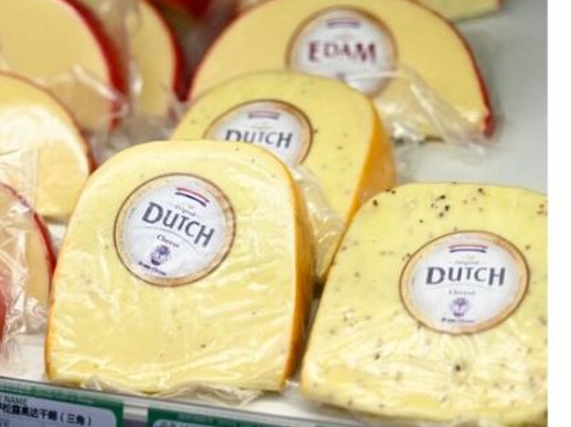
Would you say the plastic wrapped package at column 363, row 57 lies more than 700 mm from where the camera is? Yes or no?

Yes

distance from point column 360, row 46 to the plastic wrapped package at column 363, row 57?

~6 mm

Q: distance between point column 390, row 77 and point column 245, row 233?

~206 mm

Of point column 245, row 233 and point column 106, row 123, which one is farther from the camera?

Point column 106, row 123

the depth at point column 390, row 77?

~1018 mm

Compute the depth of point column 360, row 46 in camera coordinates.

~1035 mm

